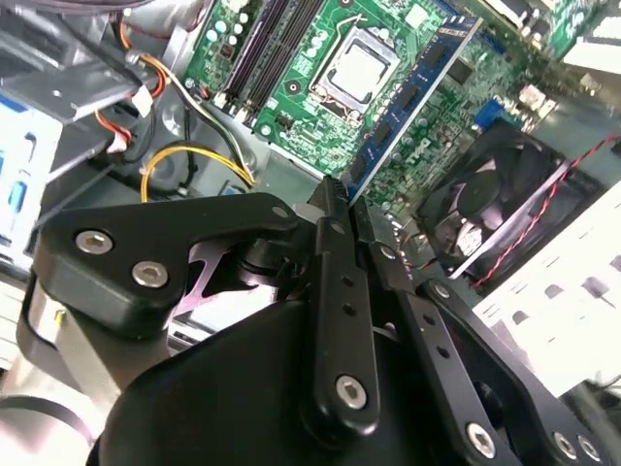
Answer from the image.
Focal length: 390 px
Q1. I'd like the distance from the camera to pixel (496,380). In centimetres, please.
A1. about 9.5 cm

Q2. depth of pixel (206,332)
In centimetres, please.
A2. about 25.3 cm

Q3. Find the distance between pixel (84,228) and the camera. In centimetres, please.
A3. about 7.4 cm

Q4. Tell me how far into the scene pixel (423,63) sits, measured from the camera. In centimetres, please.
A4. about 15.5 cm

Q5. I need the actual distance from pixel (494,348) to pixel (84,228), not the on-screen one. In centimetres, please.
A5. about 10.0 cm

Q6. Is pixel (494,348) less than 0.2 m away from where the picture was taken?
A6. yes

